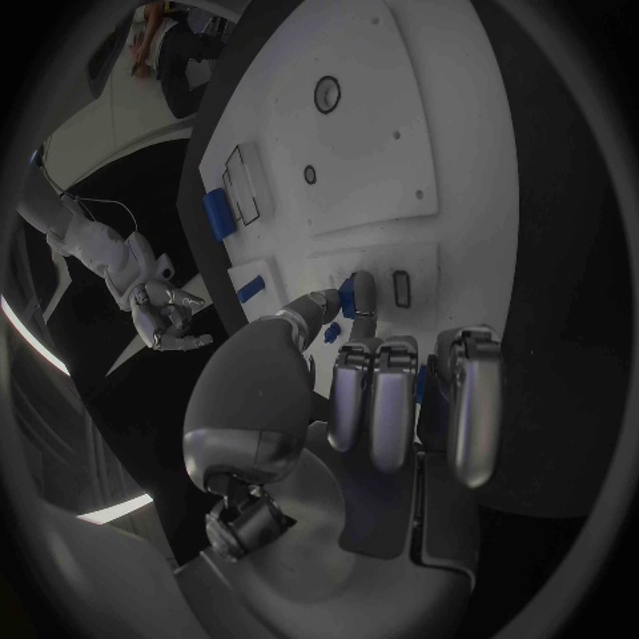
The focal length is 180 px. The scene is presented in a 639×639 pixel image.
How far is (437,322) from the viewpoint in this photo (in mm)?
126

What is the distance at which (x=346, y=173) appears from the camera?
0.108 meters

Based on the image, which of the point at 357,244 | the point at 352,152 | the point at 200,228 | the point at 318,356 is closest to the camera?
the point at 352,152

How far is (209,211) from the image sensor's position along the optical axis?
0.695 ft

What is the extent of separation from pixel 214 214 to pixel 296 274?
0.474ft

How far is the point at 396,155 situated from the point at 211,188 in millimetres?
300

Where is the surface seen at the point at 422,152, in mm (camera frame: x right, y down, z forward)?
(55, -75, 74)

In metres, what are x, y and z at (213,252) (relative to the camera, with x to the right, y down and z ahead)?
(-0.259, -0.131, 0.373)

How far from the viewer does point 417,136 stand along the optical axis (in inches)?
2.82

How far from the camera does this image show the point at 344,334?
0.673 ft

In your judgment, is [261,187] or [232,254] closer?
[261,187]

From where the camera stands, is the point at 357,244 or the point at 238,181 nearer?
the point at 357,244

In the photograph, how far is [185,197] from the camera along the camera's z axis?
1.185 ft

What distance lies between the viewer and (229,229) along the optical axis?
235mm

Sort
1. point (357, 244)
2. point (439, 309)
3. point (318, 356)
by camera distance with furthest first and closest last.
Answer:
point (318, 356) → point (357, 244) → point (439, 309)

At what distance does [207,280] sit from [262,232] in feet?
1.398

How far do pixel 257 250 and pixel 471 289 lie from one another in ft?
0.808

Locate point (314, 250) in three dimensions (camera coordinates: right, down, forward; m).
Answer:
(-0.008, -0.055, 0.173)

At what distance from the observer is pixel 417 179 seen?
0.084m

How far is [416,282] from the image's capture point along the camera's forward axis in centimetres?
11.5

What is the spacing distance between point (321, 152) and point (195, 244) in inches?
20.61

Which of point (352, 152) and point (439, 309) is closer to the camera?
point (352, 152)

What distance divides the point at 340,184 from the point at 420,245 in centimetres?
6.5
